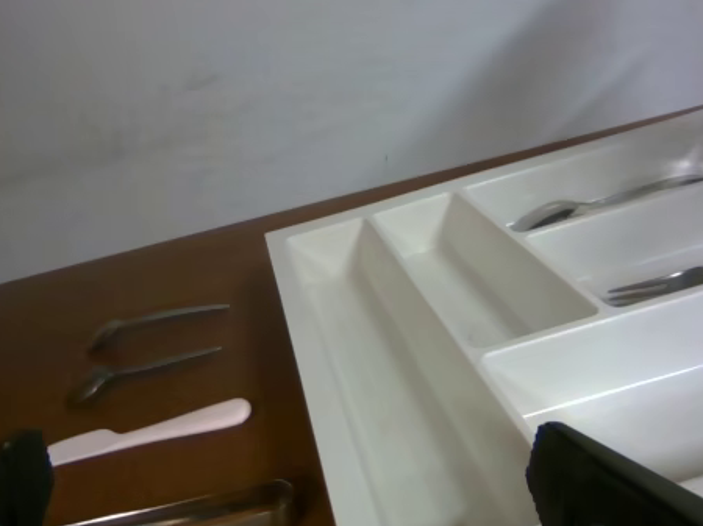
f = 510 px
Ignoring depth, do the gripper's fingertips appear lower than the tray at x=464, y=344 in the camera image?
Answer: Yes.
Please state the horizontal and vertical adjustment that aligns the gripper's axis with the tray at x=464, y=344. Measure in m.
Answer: Go 0.095 m to the right and 0.088 m down.
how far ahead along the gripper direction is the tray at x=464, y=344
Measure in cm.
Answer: Roughly 16.5 cm.
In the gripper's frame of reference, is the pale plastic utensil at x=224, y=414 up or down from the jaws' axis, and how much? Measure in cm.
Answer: Go 16.5 cm down.
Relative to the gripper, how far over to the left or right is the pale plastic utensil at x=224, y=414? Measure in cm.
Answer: 4.7 cm to the left.
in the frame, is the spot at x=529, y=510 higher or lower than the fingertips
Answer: In the frame, the spot at x=529, y=510 appears lower than the fingertips.
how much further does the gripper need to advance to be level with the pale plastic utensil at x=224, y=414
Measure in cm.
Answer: Around 19.5 cm to go.
